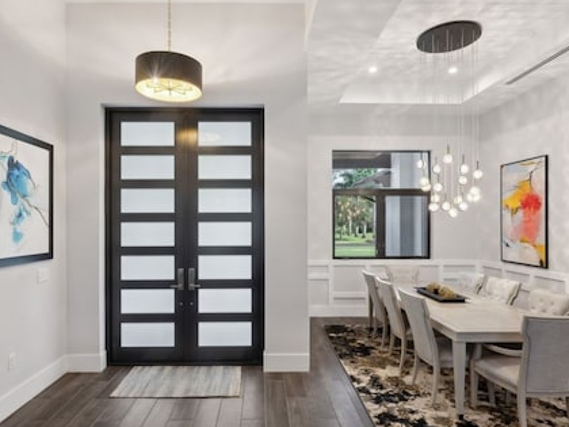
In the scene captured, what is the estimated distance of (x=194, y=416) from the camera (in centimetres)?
288

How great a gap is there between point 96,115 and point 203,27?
1.41 metres

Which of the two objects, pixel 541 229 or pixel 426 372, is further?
pixel 541 229

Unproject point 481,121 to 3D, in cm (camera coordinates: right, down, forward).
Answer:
(322, -149, 651)

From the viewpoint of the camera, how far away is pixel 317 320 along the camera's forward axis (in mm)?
6012

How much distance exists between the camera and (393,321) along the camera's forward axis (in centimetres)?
397

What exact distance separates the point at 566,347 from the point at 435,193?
2.07 meters

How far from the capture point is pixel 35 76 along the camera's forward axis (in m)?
3.34

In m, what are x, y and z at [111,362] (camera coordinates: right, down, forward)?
(-1.85, 1.60, 3.95)

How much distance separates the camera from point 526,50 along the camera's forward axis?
181 inches

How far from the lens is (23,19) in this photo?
321cm

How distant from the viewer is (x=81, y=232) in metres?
3.82

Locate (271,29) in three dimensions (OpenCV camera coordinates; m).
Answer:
(-0.14, -1.87, 4.01)

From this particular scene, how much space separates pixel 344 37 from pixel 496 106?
358cm

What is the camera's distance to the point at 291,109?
3.97 meters

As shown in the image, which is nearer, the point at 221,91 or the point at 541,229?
the point at 221,91

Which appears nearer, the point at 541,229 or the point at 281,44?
the point at 281,44

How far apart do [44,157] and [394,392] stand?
379 cm

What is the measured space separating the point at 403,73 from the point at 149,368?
16.0 feet

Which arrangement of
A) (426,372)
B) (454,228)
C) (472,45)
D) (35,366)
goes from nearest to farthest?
(35,366)
(426,372)
(472,45)
(454,228)

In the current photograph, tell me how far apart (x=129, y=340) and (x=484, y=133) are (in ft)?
20.0

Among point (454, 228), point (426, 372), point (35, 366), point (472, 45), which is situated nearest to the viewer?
point (35, 366)

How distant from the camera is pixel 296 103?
3.98 metres
